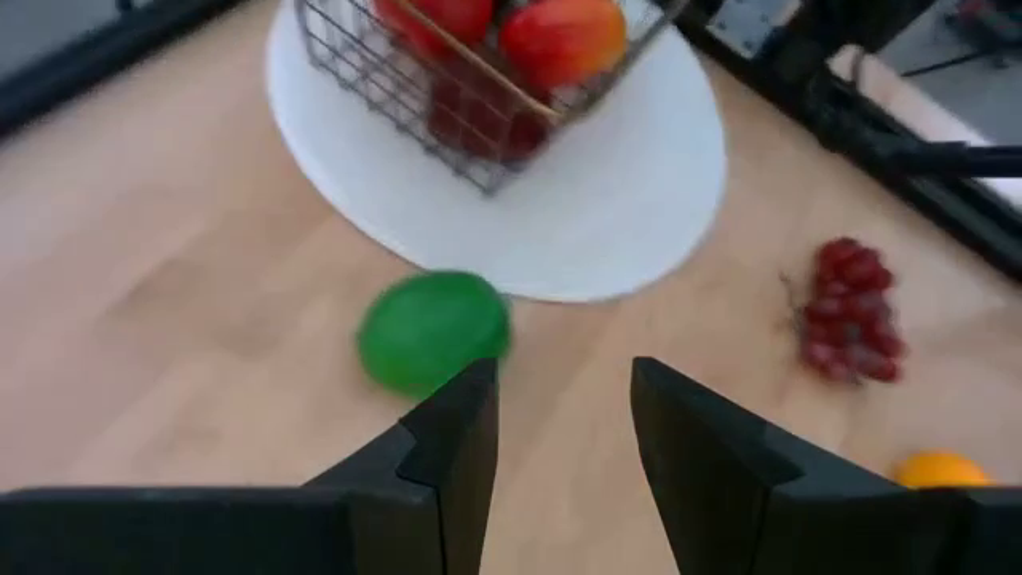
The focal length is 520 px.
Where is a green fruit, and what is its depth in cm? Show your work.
Location: (435, 326)
Opposite edges: (365, 365), (497, 293)
Size in the image = √((497 − 365)² + (365 − 293)²) = 150 px
Physical size ≈ 7.8 cm
Depth = focal length × physical size ÷ size in the image = 520 × 7.8 ÷ 150 = 27.0 cm
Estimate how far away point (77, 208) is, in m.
0.29
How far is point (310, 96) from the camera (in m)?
0.35
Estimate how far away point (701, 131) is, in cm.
44.9
